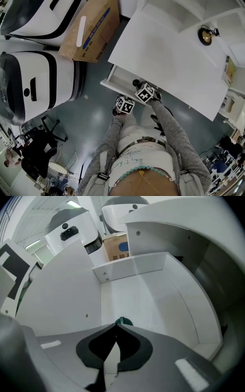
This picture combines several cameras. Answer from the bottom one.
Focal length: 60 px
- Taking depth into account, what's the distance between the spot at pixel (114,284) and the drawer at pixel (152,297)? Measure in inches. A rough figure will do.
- Best guess: 6in.
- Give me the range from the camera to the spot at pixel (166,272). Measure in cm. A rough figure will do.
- I'd estimate 24cm.
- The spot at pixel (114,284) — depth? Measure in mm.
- It's 251mm away.
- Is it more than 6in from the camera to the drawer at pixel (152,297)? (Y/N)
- Y
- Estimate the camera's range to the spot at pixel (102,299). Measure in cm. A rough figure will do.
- Estimated at 23cm.
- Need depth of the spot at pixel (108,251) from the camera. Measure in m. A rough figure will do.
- 0.41m, roughly.
